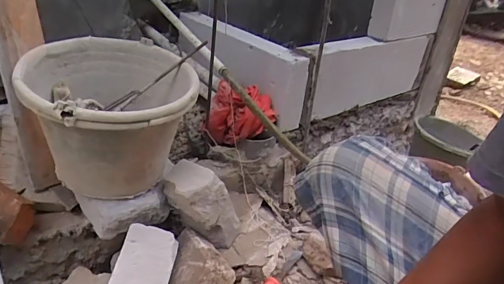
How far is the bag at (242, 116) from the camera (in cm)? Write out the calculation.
Endpoints: (209, 115), (276, 115)
True span ≈ 17.7 cm
Apparent span = 276 − 209 = 67 px
Focal length ≈ 390 px
Distance from the camera = focal length × true span / apparent span = 390 × 17.7 / 67 = 103.0 cm
